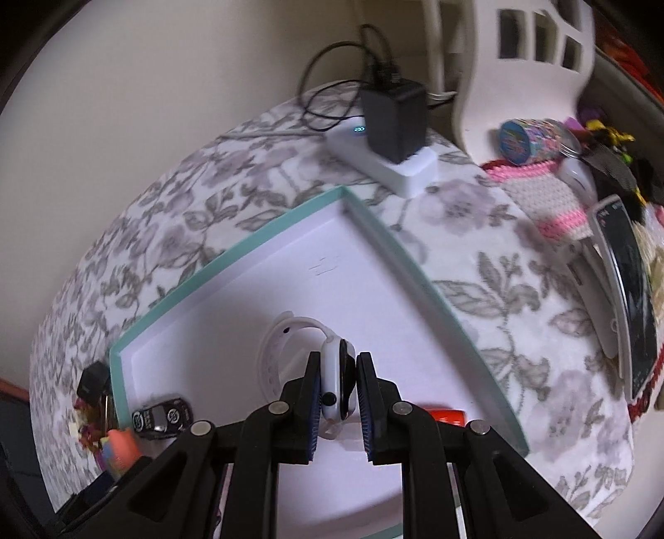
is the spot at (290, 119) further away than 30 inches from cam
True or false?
false

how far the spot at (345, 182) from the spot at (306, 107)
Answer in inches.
8.1

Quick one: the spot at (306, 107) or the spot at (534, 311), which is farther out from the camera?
spot at (306, 107)

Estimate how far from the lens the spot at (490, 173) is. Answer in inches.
8.0

